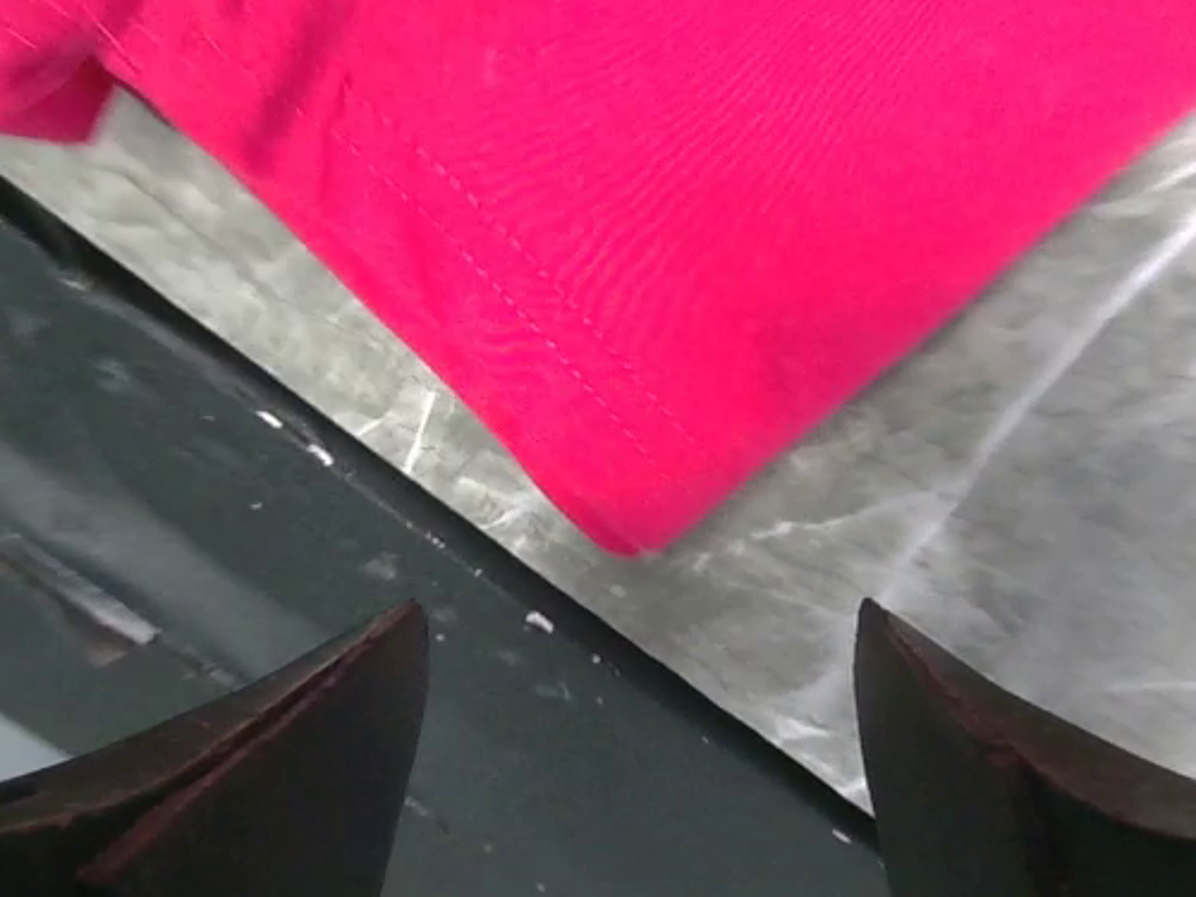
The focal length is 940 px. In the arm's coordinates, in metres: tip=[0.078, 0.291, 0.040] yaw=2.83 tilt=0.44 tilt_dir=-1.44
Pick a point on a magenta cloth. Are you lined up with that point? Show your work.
Magenta cloth: at (658, 190)
Going straight down, the gripper lands at: (673, 544)
Error right in the image ≈ -0.001 m
Error up in the image ≈ 0.064 m
Image right, in the arm's axes = (cos(yaw), sin(yaw)) = (cos(2.83), sin(2.83)) = (-0.952, 0.307)
Image up, in the arm's axes = (-sin(yaw), cos(yaw)) = (-0.307, -0.952)
Move = error right × image right + error up × image up = -0.001 × (-0.952, 0.307) + 0.064 × (-0.307, -0.952) = (-0.019, -0.061) m
New position = tip + move = (0.078, 0.291) + (-0.019, -0.061) = (0.059, 0.230) m
Length of the move = √((-0.019)² + (-0.061)²) = 0.064 m
Lined up (within 0.02 m)? 0.064 ≥ 0.02, so no
